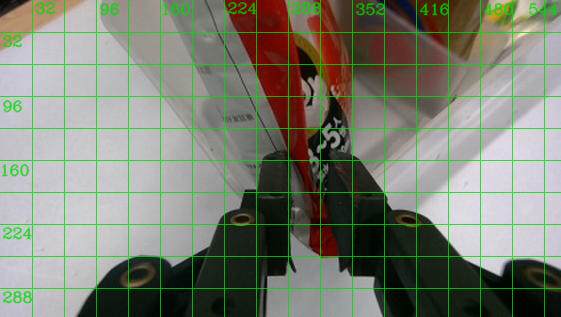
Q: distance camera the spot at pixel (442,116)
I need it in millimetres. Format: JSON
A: {"estimate_mm": 178}
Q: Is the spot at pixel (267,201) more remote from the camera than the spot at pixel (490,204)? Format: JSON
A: {"estimate": false}
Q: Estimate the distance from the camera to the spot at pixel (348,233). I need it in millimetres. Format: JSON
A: {"estimate_mm": 80}
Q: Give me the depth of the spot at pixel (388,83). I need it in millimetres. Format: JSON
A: {"estimate_mm": 184}
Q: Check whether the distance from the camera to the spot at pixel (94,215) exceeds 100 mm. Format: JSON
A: {"estimate": true}
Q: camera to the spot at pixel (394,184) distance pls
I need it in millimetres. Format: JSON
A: {"estimate_mm": 177}
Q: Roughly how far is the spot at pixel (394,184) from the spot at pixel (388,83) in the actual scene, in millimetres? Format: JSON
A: {"estimate_mm": 65}
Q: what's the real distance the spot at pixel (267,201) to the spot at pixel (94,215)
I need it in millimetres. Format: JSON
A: {"estimate_mm": 172}
